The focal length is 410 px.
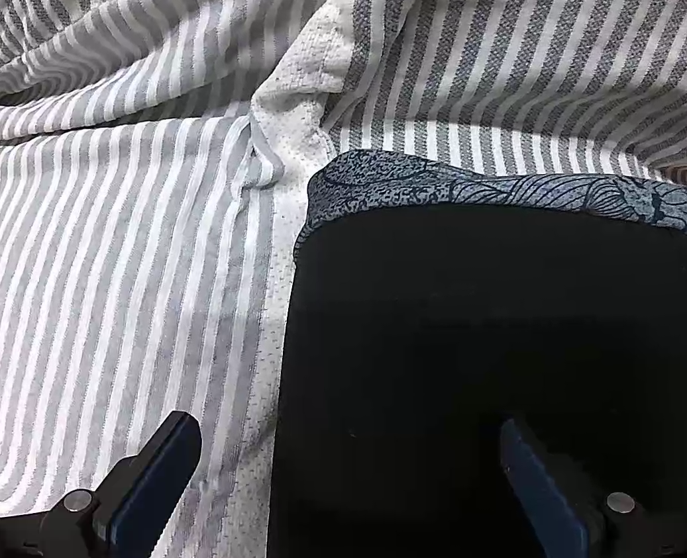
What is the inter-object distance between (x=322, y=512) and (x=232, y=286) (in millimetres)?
118

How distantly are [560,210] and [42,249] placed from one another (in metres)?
0.257

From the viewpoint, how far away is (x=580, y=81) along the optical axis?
0.555ft

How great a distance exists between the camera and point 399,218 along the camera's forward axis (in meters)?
0.147

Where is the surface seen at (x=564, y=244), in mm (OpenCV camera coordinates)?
(81, -14, 135)

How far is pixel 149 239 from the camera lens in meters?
0.195

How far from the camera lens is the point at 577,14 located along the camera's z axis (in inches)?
5.57

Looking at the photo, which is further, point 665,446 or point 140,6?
point 140,6

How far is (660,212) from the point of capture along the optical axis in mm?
132

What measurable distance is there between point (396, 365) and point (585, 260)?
0.080 m

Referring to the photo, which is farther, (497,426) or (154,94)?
(154,94)

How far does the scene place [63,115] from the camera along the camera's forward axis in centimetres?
19.5

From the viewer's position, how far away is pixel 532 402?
119 millimetres

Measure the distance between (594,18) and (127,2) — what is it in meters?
0.228

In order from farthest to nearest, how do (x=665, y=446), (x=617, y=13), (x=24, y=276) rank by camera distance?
(x=24, y=276), (x=617, y=13), (x=665, y=446)

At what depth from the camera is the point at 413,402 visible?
12.6 cm

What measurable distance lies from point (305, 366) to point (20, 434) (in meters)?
0.164

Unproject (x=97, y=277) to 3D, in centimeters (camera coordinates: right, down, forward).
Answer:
(-12.8, -0.2, 18.5)

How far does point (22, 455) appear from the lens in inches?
5.89

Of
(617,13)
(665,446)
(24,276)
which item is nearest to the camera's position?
(665,446)

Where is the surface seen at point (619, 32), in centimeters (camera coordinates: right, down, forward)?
(13.4, -12.4, 13.9)

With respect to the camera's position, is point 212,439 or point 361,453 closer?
point 361,453

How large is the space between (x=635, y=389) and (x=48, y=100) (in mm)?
350
